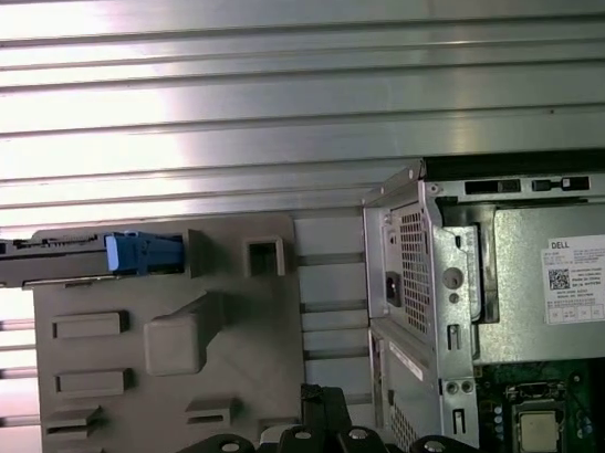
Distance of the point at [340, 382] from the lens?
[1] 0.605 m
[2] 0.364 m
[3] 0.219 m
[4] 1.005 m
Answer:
2
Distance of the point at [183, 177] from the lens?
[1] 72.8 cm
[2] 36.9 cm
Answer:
2
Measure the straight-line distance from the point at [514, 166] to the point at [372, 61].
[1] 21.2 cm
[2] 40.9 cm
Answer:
1
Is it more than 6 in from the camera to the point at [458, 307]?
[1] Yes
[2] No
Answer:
1
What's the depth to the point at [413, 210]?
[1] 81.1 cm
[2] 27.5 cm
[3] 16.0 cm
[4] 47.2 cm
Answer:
2
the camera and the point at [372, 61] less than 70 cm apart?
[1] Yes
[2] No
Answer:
1
